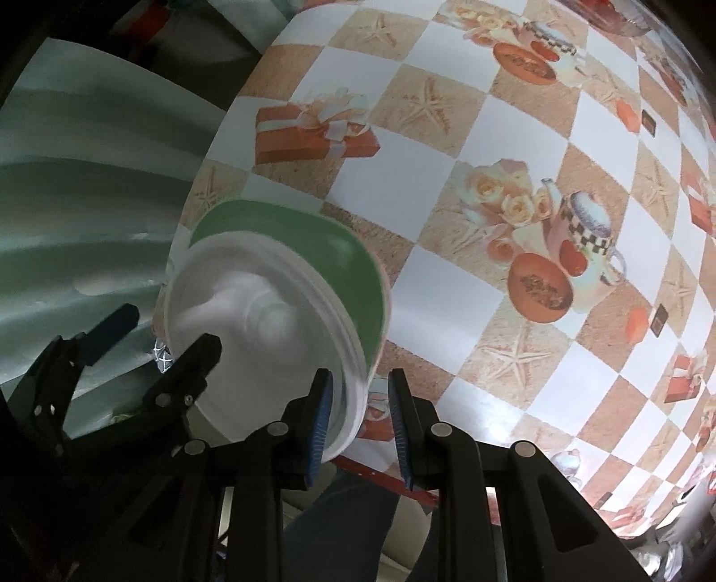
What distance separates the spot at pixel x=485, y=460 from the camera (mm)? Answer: Approximately 66 mm.
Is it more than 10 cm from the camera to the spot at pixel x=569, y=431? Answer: Yes
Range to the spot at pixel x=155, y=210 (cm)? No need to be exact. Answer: Close to 39 cm.
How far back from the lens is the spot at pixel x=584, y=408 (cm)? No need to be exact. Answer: I'd estimate 16 cm.
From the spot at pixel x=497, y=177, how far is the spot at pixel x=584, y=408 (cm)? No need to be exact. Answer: roughly 20 cm
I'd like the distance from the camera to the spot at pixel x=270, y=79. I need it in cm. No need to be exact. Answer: The camera is 18 cm from the spot at pixel x=270, y=79.
